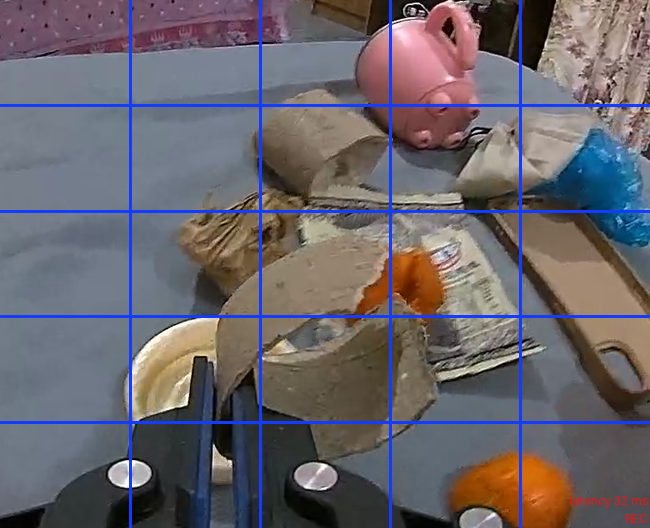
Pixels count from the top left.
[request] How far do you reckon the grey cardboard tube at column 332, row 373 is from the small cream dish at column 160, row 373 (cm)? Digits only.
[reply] 7.2
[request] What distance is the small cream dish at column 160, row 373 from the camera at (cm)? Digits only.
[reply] 17.4
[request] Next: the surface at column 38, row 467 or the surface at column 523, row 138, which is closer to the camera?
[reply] surface at column 38, row 467
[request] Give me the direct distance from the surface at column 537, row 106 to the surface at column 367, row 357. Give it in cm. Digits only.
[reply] 42.6
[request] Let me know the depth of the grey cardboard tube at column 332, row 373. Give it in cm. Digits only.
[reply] 13.3
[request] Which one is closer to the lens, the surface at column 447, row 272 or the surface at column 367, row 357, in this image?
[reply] surface at column 367, row 357
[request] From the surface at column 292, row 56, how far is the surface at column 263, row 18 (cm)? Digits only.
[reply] 91.8
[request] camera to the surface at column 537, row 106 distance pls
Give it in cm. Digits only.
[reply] 47.1
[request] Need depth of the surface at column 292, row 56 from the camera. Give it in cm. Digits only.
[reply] 43.8
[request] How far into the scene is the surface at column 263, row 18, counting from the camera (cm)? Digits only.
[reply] 123.7
